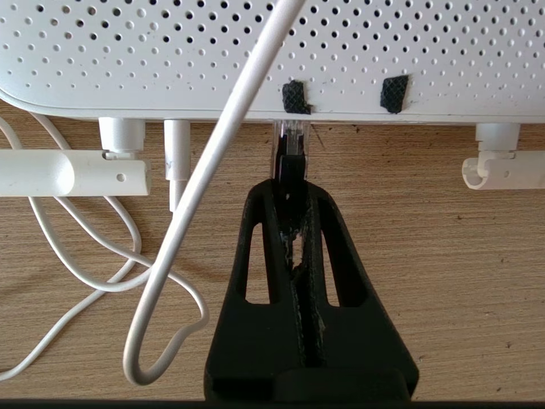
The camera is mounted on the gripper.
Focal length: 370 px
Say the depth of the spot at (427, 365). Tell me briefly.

Roughly 17.2 centimetres from the viewpoint.

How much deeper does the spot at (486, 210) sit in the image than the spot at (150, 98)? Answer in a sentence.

The spot at (486, 210) sits 6.2 centimetres further back.

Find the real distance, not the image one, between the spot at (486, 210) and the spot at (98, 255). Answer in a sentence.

I get 16.1 centimetres.

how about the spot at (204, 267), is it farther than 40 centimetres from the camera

no

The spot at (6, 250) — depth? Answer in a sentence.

It's about 13.1 centimetres away.

